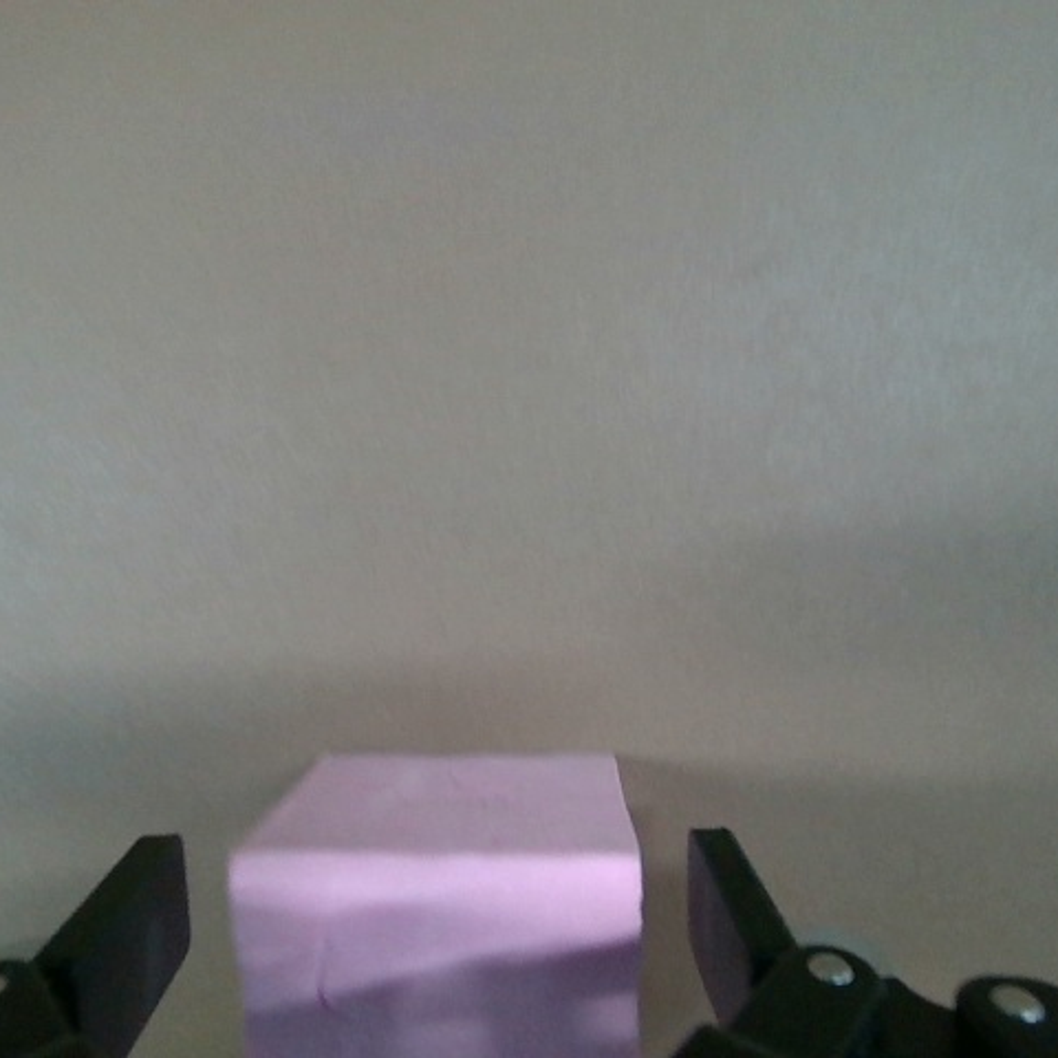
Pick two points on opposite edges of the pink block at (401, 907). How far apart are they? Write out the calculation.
Real size ≈ 6.1 cm
Opposite edges: (232, 907), (640, 907)
Size in pixels = 640 - 232 = 408 px
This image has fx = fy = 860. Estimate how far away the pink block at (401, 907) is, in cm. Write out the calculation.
Distance = focal length × real size / size in pixels = 860 × 6.1 / 408 = 12.9 cm
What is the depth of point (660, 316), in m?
0.18
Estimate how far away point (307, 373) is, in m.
0.19
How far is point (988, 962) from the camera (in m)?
0.18
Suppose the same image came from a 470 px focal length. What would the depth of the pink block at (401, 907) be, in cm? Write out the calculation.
Distance = focal length × real size / size in pixels = 470 × 6.1 / 408 = 7.0 cm
